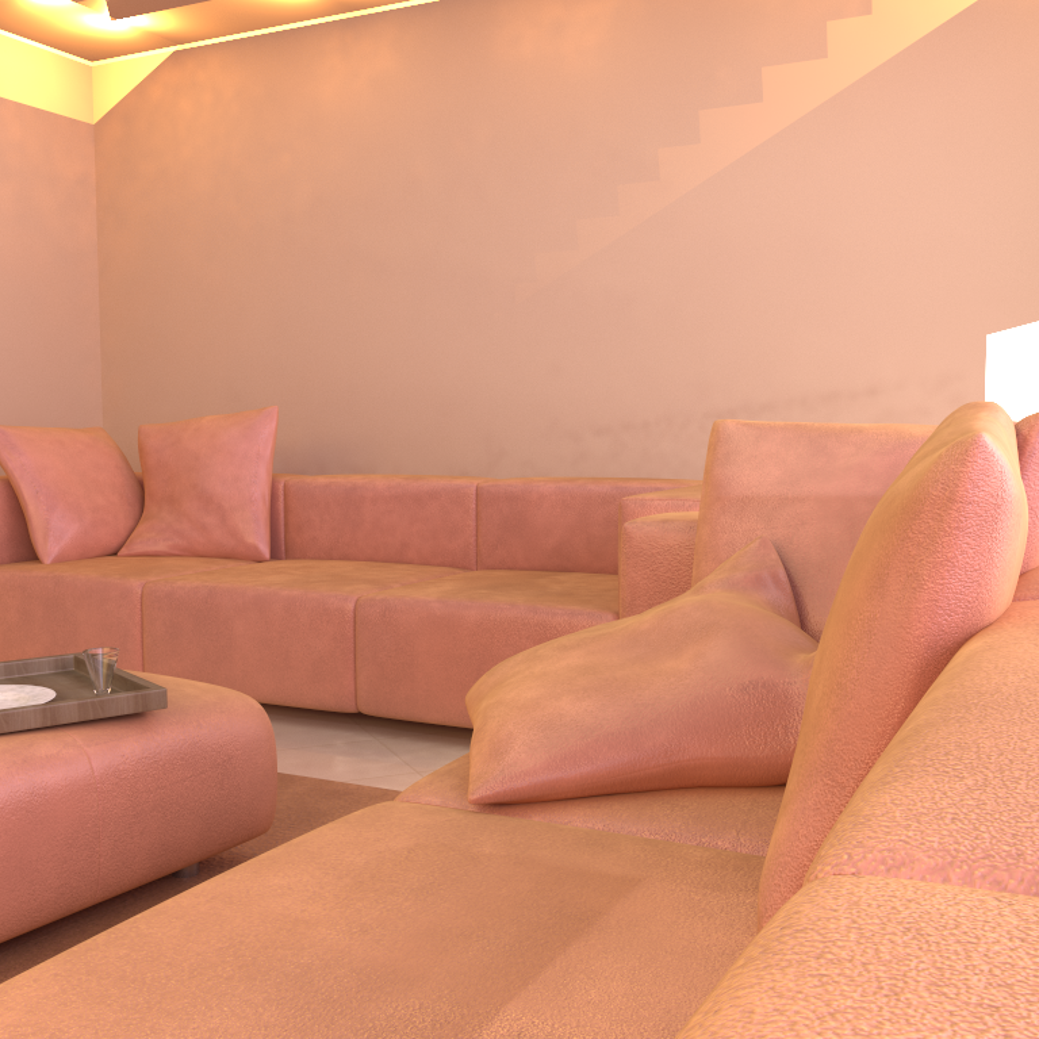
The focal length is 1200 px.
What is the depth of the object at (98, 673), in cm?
205.1
